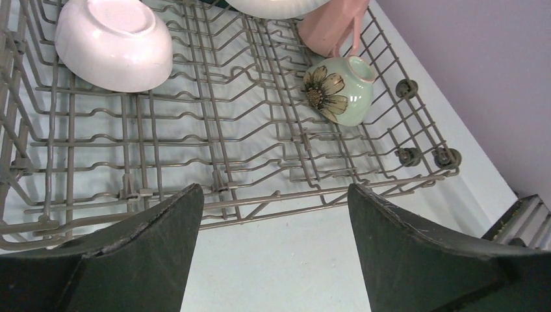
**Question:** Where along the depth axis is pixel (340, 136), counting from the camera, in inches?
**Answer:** That's 16.5in.

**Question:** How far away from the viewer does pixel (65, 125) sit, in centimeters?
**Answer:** Estimated at 25.4cm.

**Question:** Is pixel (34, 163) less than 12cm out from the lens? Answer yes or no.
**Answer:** No.

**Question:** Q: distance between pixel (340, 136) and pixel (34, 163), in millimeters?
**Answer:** roughly 353mm

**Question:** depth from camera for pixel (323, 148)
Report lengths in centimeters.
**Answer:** Its depth is about 39.5cm.

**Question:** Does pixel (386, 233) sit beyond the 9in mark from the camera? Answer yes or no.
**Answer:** No.

